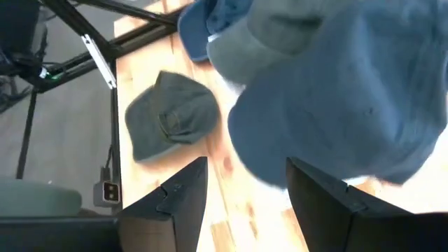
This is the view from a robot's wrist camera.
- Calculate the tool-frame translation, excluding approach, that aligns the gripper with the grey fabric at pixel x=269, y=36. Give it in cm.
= right: 4.3 and up: 6.2
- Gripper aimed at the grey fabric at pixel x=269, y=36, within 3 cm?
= no
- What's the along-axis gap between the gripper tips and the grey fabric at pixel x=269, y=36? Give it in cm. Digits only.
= 21.9
